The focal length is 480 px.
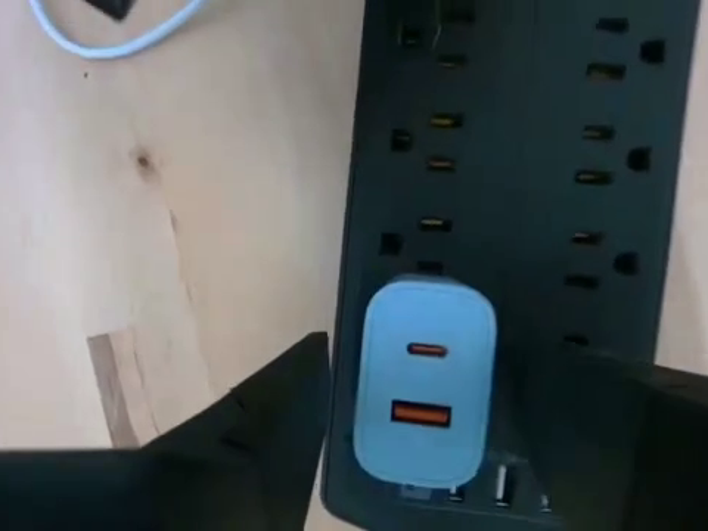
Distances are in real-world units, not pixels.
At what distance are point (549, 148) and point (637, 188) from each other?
0.03 metres

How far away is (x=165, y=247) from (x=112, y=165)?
0.04 metres

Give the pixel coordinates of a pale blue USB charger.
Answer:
(425, 375)

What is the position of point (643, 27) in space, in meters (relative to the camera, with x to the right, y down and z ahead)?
(0.085, -0.070, 0.138)

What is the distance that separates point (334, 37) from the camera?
0.17 metres

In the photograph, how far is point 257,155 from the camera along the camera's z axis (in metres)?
0.17

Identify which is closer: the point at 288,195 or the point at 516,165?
the point at 516,165

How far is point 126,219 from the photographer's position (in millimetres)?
179

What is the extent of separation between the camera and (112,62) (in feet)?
0.58

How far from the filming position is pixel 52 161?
0.18 meters

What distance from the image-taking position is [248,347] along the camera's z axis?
0.578 ft

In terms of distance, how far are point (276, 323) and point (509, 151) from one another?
0.10m

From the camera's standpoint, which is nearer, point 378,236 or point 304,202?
point 378,236

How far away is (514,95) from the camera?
0.14 meters

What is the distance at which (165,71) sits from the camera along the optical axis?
0.577 feet

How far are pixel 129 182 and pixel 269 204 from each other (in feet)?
0.18

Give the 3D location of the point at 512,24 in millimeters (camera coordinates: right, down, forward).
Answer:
(47, -72, 142)

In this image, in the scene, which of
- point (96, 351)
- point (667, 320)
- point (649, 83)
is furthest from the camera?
point (96, 351)
